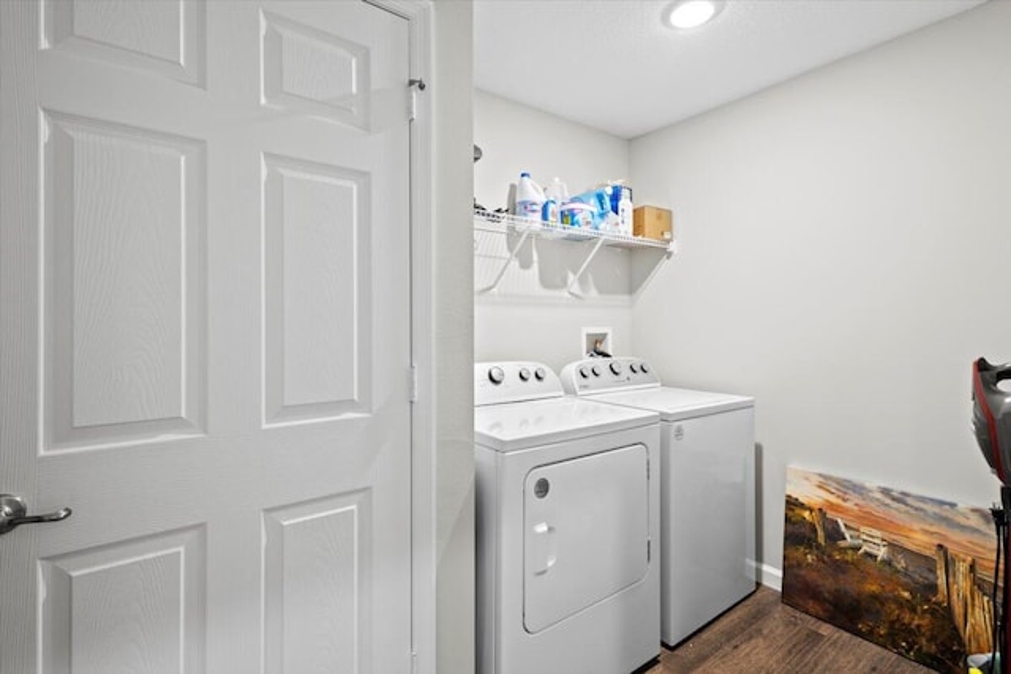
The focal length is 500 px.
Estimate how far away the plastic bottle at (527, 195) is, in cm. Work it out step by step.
Opposite edges: (528, 171), (523, 218)
Real size ~ 22.9 cm
Size in pixels = sqrt((528 - 523)**2 + (218 - 171)**2) = 47 px
Distance from the camera = focal length * real size / size in pixels = 500 * 22.9 / 47 = 243.6 cm
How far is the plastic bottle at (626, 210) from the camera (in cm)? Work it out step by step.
Opposite edges: (626, 184), (625, 235)
Real size ~ 27.7 cm
Size in pixels = sqrt((626 - 625)**2 + (235 - 184)**2) = 51 px
Distance from the camera = focal length * real size / size in pixels = 500 * 27.7 / 51 = 271.6 cm
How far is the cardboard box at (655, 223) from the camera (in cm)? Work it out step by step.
Opposite edges: (632, 223), (673, 223)
Real size ~ 23.3 cm
Size in pixels = 673 - 632 = 41 px
Distance from the camera = focal length * real size / size in pixels = 500 * 23.3 / 41 = 284.1 cm
